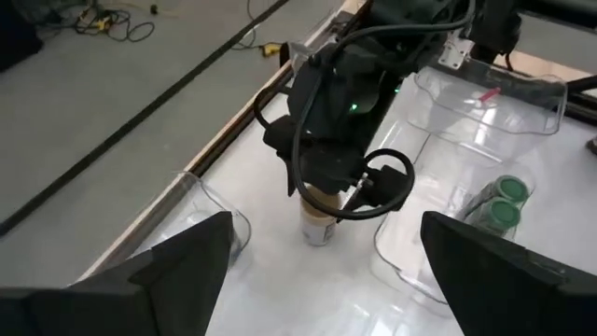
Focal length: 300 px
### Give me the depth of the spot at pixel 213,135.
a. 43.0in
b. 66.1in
b. 66.1in

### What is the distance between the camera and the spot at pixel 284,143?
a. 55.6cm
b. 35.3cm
b. 35.3cm

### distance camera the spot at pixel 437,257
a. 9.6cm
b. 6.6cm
a. 9.6cm

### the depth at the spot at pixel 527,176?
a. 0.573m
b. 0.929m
a. 0.573m

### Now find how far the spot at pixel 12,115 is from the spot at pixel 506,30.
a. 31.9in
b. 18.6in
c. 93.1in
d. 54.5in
c. 93.1in

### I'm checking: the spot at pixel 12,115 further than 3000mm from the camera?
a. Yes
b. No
b. No

